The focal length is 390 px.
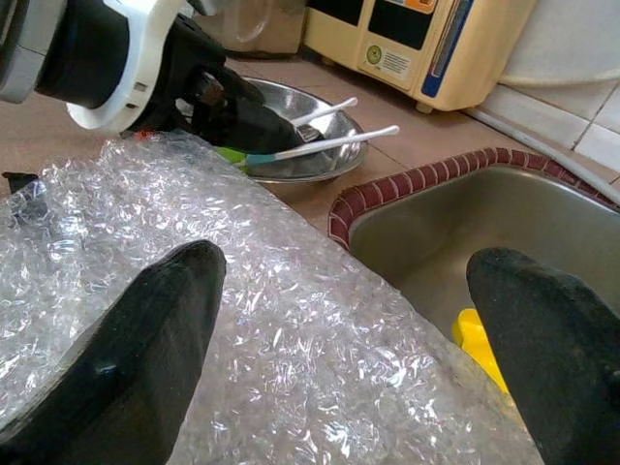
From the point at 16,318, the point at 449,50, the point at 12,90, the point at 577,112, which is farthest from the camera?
the point at 577,112

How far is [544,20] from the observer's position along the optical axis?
1.415 feet

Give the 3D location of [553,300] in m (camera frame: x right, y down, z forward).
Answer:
(0.045, 0.014, 0.071)

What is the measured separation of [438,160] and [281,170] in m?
0.162

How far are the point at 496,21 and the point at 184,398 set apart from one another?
1.338ft

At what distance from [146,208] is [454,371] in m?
0.121

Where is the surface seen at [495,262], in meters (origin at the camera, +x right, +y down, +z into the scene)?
(0.045, 0.008, 0.093)

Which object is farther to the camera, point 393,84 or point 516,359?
point 393,84

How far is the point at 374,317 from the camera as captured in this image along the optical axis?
11.7 centimetres

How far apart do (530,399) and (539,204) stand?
0.375 meters

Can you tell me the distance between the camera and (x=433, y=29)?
0.362 metres

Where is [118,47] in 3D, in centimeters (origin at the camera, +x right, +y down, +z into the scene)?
(-7.4, -7.0, 14.8)

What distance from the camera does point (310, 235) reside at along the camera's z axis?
146 millimetres

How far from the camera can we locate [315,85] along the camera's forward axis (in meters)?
0.425

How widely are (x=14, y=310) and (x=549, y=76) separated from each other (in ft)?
1.737

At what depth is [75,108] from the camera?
6.85 inches

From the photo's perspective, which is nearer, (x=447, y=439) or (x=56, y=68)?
(x=447, y=439)

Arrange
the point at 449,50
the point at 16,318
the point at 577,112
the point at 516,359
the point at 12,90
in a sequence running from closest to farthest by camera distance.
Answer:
the point at 516,359
the point at 16,318
the point at 12,90
the point at 449,50
the point at 577,112

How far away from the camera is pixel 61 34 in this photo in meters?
0.135

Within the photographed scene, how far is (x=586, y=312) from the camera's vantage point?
6.6cm

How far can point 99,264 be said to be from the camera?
0.130 meters

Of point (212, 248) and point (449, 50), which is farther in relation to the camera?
point (449, 50)

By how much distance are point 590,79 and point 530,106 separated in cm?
6.3
